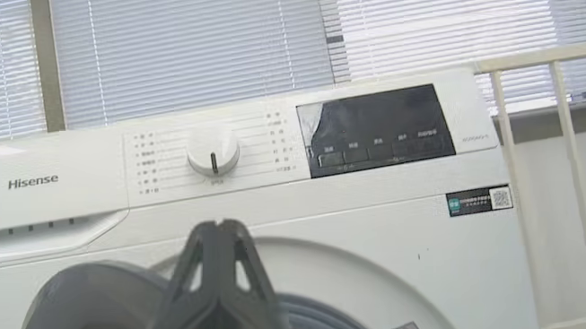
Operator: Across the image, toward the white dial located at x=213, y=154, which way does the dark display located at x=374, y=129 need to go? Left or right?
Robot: Left.
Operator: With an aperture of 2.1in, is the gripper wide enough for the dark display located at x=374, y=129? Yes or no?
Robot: No.
